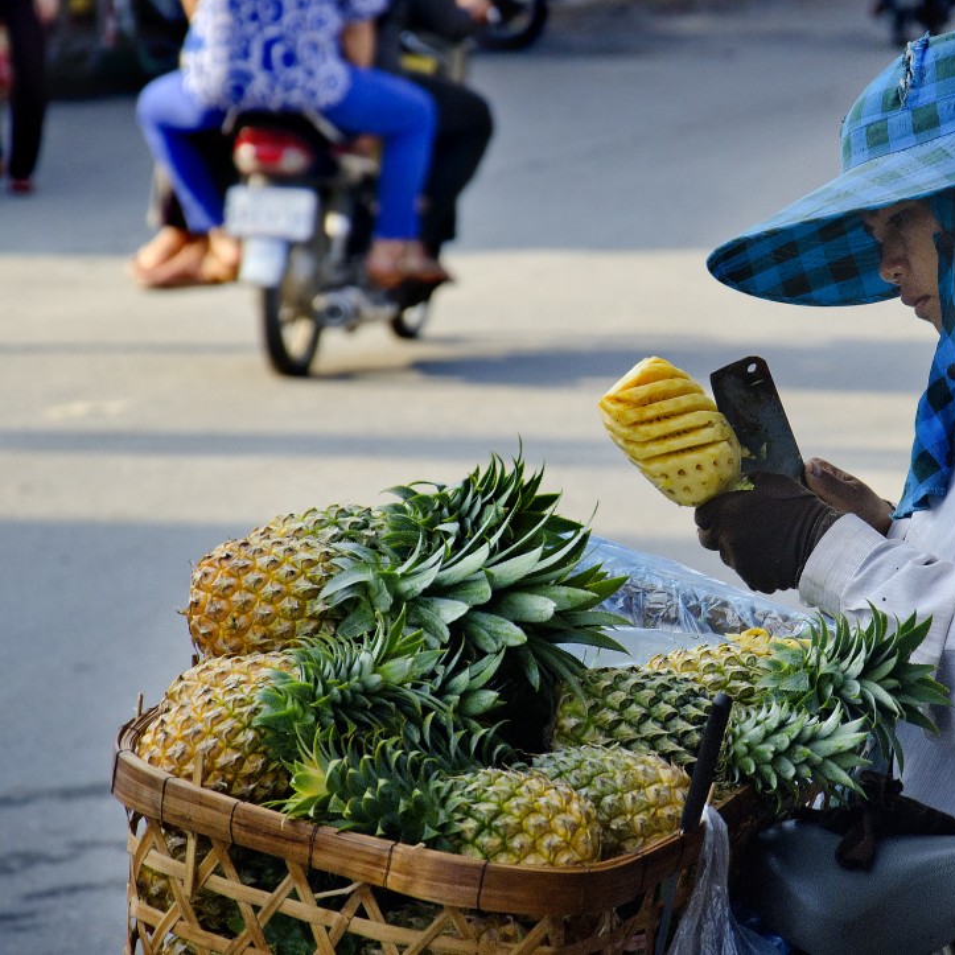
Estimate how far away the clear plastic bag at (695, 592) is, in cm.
604.0
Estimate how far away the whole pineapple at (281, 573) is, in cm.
577.7
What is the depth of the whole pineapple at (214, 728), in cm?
558.8
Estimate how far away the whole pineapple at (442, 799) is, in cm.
550.8
